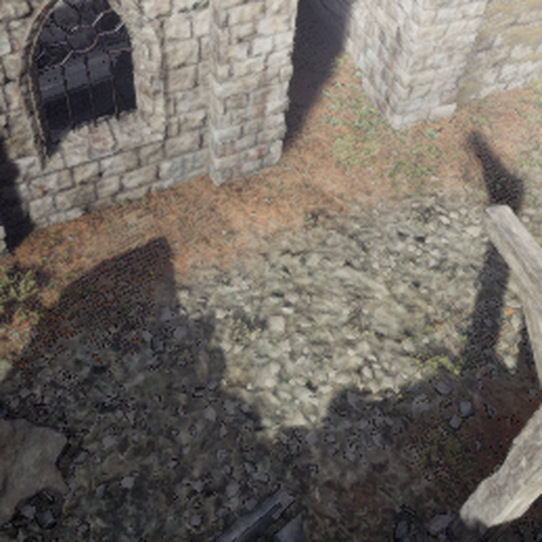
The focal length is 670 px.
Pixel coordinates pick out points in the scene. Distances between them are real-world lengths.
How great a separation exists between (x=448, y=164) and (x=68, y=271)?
7081 millimetres

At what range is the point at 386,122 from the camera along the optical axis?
43.3 ft

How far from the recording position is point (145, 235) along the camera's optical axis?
11.2m

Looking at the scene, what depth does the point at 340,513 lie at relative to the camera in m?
8.78

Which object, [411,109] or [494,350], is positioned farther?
[411,109]

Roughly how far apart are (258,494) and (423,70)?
7666 millimetres

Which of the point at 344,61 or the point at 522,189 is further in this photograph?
the point at 344,61

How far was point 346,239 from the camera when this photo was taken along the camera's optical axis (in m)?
11.3

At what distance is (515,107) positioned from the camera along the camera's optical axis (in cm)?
1345

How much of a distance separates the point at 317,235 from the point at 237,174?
6.09 feet

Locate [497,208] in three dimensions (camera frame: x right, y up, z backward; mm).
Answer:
(1738, 539, -5340)

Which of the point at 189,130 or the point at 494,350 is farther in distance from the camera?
the point at 189,130

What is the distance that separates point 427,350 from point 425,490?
1.95 meters

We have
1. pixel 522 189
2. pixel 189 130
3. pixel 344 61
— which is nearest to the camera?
pixel 189 130

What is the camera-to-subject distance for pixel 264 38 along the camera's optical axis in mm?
9707

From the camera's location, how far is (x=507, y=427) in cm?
954

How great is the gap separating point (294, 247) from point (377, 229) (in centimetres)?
149

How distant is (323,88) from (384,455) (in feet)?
25.0

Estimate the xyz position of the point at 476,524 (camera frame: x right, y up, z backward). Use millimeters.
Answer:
(1818, -2176, -6790)

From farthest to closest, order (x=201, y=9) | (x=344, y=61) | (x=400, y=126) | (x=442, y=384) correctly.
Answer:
(x=344, y=61) > (x=400, y=126) > (x=442, y=384) > (x=201, y=9)

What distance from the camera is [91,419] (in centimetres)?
927

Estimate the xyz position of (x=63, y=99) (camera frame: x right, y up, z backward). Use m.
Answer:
(-4.07, 3.40, -12.48)

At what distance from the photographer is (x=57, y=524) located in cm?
849
